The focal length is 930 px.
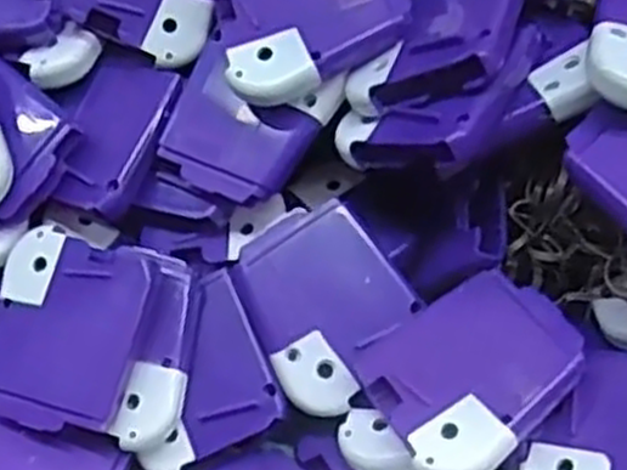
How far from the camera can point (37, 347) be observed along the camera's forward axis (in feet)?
0.968

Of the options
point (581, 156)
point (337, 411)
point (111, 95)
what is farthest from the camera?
point (111, 95)

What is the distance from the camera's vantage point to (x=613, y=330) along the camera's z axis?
304 millimetres

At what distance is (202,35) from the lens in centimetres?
32.3

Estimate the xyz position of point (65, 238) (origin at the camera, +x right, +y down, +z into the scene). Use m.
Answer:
(-0.082, 0.001, 0.306)

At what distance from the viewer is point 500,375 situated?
0.908 feet

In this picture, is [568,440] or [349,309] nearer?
[568,440]

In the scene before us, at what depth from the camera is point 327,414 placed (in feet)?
0.975

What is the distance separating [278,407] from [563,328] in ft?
0.302

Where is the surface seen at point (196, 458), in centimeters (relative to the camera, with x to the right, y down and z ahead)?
(-3.8, 7.2, 29.9)

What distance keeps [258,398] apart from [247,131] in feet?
0.288

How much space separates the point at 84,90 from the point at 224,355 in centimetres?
10.8

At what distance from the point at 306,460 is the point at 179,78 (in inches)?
5.40

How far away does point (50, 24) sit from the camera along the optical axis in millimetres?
322

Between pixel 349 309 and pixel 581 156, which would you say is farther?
pixel 349 309

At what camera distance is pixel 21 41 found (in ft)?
1.060

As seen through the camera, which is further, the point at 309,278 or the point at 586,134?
the point at 309,278

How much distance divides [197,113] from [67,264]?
6.7 centimetres

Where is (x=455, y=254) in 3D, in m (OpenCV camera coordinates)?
(0.046, 0.006, 0.307)

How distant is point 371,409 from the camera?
0.297 metres

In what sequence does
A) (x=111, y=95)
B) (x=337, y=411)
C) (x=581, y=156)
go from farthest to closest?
(x=111, y=95) > (x=337, y=411) > (x=581, y=156)

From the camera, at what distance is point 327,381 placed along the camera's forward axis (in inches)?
11.78

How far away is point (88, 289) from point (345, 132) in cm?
9.7
